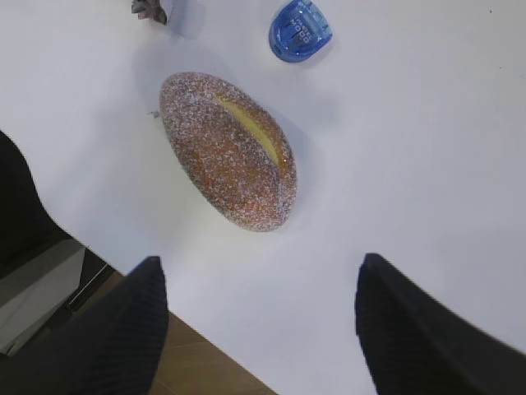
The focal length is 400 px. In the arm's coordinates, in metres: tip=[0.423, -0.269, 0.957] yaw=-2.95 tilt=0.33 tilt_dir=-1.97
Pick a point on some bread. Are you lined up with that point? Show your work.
Bread: pixel (231, 147)
Going straight down, the gripper lands at: (220, 196)
Error right in the picture ≈ 0.007 m
Error up in the picture ≈ 0.028 m
Picture right, in the arm's axes = (cos(yaw), sin(yaw)) = (cos(-2.95), sin(-2.95)) = (-0.982, -0.190)
Picture up, in the arm's axes = (-sin(yaw), cos(yaw)) = (0.190, -0.982)
Move = error right × picture right + error up × picture up = 0.007 × (-0.982, -0.190) + 0.028 × (0.190, -0.982) = (-0.002, -0.029) m
New position = tip + move = (0.423, -0.269) + (-0.002, -0.029) = (0.421, -0.298) m
Length of the move = √((-0.002)² + (-0.029)²) = 0.029 m
Lined up (within 0.02 m)? 0.029 ≥ 0.02, so no
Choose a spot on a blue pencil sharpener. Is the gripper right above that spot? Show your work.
Blue pencil sharpener: pixel (300, 29)
Going straight down, the gripper lands at: (220, 196)
Error right in the picture ≈ 0.061 m
Error up in the picture ≈ 0.103 m
Picture right, in the arm's axes = (cos(yaw), sin(yaw)) = (cos(-2.95), sin(-2.95)) = (-0.982, -0.190)
Picture up, in the arm's axes = (-sin(yaw), cos(yaw)) = (0.190, -0.982)
Move = error right × picture right + error up × picture up = 0.061 × (-0.982, -0.190) + 0.103 × (0.190, -0.982) = (-0.040, -0.113) m
New position = tip + move = (0.423, -0.269) + (-0.040, -0.113) = (0.383, -0.382) m
Length of the move = √((-0.040)² + (-0.113)²) = 0.120 m
Lined up (within 0.02 m)? 0.120 ≥ 0.02, so no
